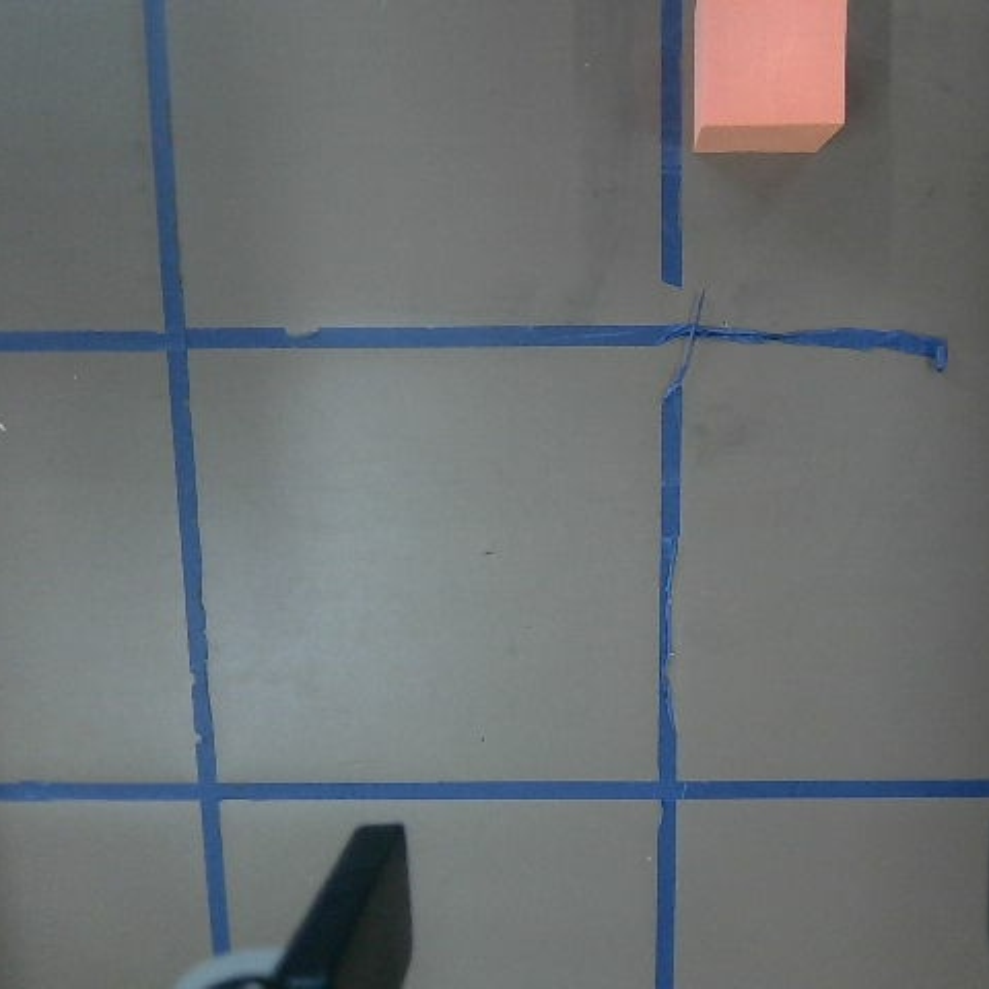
Q1. The orange block located at x=771, y=56, left of the hand or right of it?
A1. right

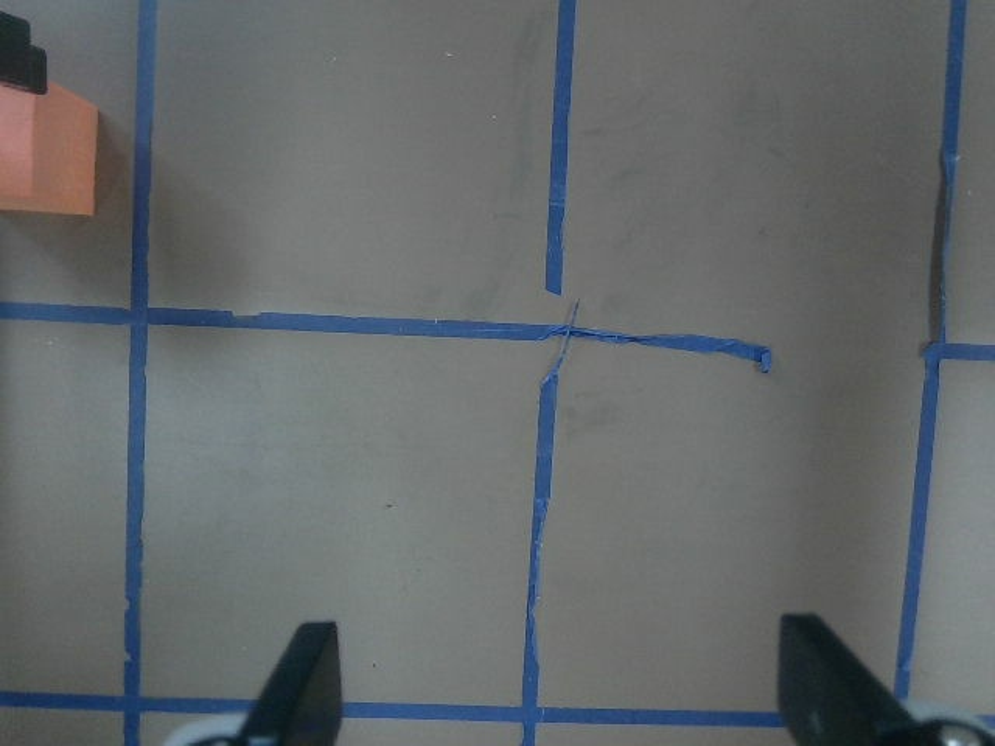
Q2. The orange block located at x=47, y=131, left of the hand or right of it?
A2. left

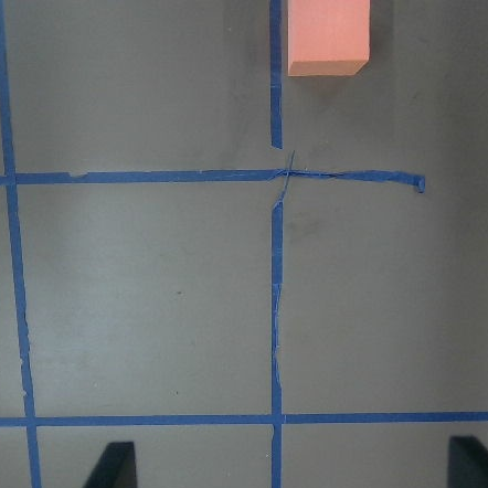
Q3. The orange block located at x=328, y=30, left of the hand or right of it?
A3. right

